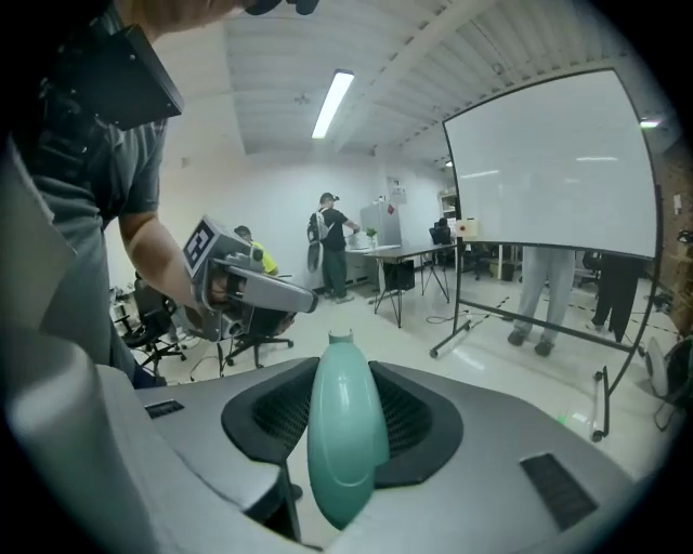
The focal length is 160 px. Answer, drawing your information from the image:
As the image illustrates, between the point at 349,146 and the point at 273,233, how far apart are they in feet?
9.022

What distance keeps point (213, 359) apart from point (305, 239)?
2629mm

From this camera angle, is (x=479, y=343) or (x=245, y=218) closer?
(x=479, y=343)

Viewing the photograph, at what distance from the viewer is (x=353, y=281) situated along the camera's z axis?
387.5 centimetres

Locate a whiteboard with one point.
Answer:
[552,163]

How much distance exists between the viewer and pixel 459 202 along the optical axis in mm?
1044

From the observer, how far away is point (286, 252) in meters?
3.222

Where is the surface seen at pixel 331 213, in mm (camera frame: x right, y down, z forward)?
(-194, -976, 2478)

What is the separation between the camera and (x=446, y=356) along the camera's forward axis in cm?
124.3

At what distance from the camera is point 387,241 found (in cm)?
333.5

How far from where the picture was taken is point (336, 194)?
134.11 inches

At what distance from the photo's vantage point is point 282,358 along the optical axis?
1578 mm

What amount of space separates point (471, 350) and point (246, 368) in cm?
222.6

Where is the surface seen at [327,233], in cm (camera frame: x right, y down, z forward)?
(-26.2, -67.0, 252.4)

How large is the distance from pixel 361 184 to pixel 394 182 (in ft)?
3.166

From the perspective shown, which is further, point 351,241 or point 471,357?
point 351,241

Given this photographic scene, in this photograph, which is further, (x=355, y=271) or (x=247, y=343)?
(x=355, y=271)

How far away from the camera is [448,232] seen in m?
3.604
